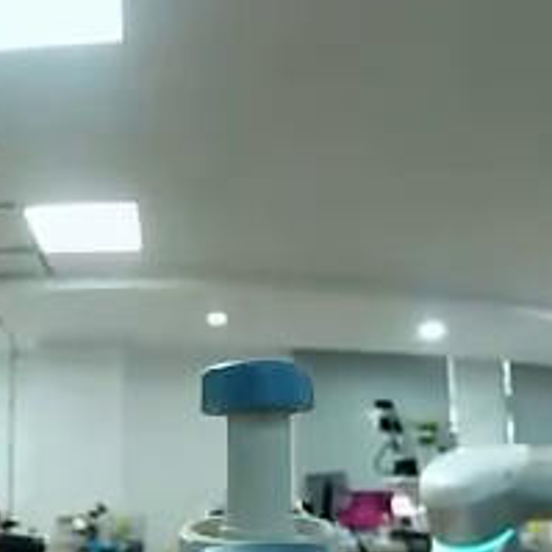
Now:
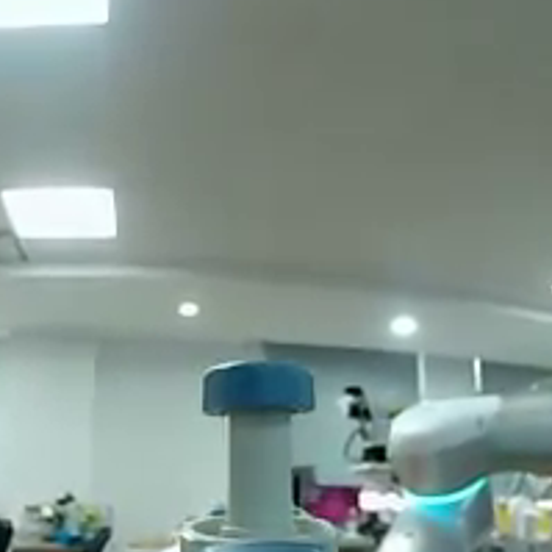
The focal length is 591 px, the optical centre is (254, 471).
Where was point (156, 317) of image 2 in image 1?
[184, 327]
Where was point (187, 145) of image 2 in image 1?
[208, 159]
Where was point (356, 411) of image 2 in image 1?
[386, 425]
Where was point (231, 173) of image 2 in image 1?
[254, 185]
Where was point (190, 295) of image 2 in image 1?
[217, 305]
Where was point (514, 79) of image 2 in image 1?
[535, 84]
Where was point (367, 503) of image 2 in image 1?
[400, 508]
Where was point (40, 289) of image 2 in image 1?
[66, 302]
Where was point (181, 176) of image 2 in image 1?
[204, 189]
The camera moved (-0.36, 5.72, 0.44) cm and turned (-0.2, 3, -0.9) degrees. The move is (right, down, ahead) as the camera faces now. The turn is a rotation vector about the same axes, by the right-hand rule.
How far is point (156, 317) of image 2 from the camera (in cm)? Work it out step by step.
In image 1: (184, 327)
Lens distortion: too large to triangulate
Estimated depth ≈ 473.9 cm
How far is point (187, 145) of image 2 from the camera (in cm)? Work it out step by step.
In image 1: (208, 159)
Lens distortion: too large to triangulate
Estimated depth ≈ 234.5 cm
